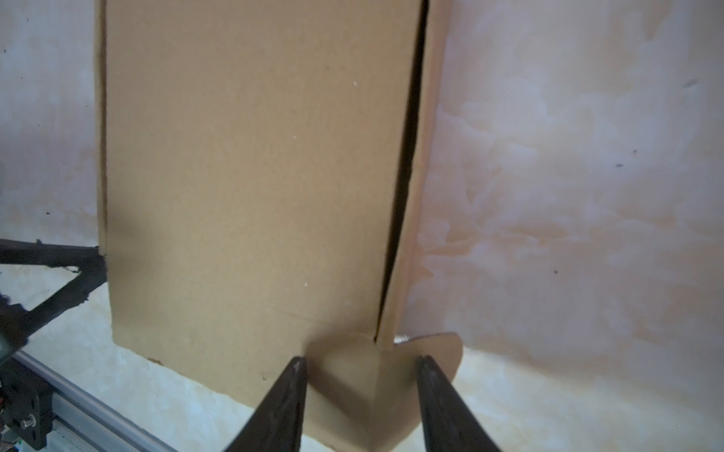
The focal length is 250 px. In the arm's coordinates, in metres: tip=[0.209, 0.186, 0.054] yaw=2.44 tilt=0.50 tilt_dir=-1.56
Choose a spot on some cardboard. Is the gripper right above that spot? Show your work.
Cardboard: pixel (267, 126)
Spot straight below the gripper: (357, 371)
Gap right in the picture ≈ -0.031 m
Gap up in the picture ≈ 0.085 m
Picture right, in the arm's axes = (cos(yaw), sin(yaw)) = (cos(2.44), sin(2.44)) = (-0.764, 0.645)
Picture up, in the arm's axes = (-sin(yaw), cos(yaw)) = (-0.645, -0.764)
Move = gap right * picture right + gap up * picture up = -0.031 * (-0.764, 0.645) + 0.085 * (-0.645, -0.764) = (-0.031, -0.085) m
New position = tip + move = (0.209, 0.186) + (-0.031, -0.085) = (0.178, 0.101) m
Distance to move = sqrt((-0.031)^2 + (-0.085)^2) = 0.090 m
Lined up (within 0.02 m)? 0.090 >= 0.02, so no
